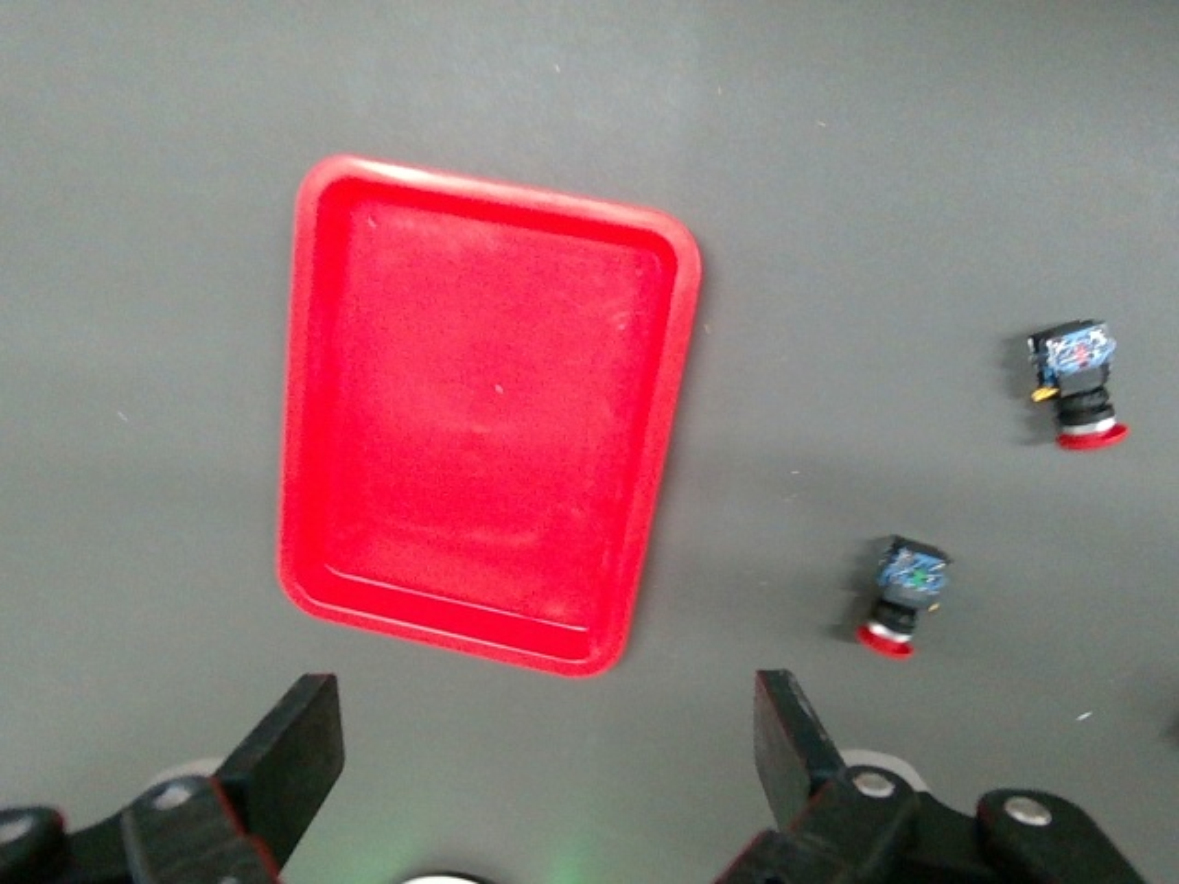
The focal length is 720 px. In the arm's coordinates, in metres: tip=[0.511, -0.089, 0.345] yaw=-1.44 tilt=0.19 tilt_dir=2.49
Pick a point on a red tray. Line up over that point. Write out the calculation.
Red tray: pixel (489, 332)
Going straight down, the gripper lands at: (644, 434)
Gap right in the picture ≈ -0.108 m
Gap up in the picture ≈ 0.069 m
Picture right, in the arm's axes = (cos(yaw), sin(yaw)) = (cos(-1.44), sin(-1.44)) = (0.130, -0.991)
Picture up, in the arm's axes = (-sin(yaw), cos(yaw)) = (0.991, 0.130)
Move = gap right × picture right + gap up × picture up = -0.108 × (0.130, -0.991) + 0.069 × (0.991, 0.130) = (0.054, 0.116) m
Target = tip + move = (0.511, -0.089) + (0.054, 0.116) = (0.565, 0.027) m
Distance to move = √(0.054² + 0.116²) = 0.128 m
Lined up before moving (within 0.02 m)? 0.128 ≥ 0.02, so no
